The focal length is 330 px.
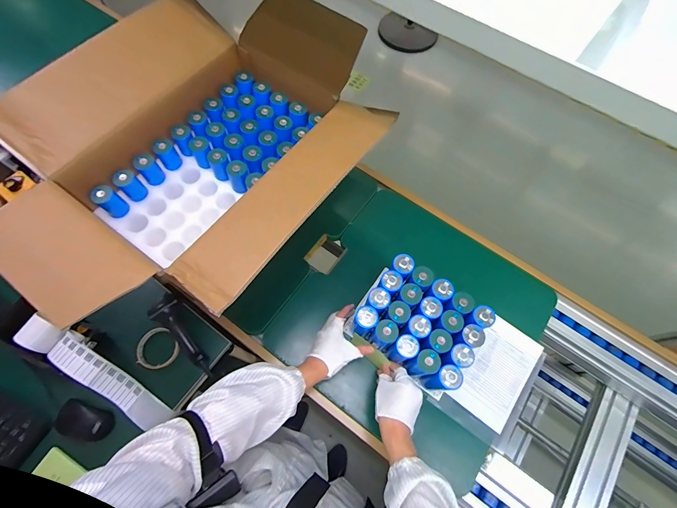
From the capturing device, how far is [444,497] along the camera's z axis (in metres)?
0.46

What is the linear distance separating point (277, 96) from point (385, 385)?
65.2cm

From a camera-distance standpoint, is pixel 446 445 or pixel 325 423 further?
pixel 325 423

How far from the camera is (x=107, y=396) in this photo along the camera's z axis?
672 mm

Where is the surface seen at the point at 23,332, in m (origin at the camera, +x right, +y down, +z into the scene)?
(-0.650, 0.163, 0.680)

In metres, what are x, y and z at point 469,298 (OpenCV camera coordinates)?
(0.241, 0.083, 0.606)

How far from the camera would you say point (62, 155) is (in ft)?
1.93

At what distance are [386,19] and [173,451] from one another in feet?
9.09

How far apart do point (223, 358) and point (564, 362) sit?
1092mm

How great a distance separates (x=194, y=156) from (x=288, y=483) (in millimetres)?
660

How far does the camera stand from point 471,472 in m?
0.63

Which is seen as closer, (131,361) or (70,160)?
(70,160)

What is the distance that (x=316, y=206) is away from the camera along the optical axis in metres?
0.52

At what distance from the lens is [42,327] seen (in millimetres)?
687

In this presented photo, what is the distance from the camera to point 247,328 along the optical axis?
74.5cm

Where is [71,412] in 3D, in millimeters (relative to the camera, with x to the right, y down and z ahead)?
(-547, 324, 674)

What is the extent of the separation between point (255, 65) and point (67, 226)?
0.52m

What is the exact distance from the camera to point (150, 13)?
2.091 ft

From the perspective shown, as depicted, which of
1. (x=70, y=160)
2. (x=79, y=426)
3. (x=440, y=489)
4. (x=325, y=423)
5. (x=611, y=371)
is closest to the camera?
(x=440, y=489)

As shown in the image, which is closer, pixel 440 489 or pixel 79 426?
pixel 440 489

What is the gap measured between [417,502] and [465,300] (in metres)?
0.32

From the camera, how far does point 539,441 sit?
109.6 cm

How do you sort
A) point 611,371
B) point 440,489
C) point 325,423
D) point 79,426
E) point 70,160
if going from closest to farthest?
point 440,489, point 70,160, point 79,426, point 611,371, point 325,423
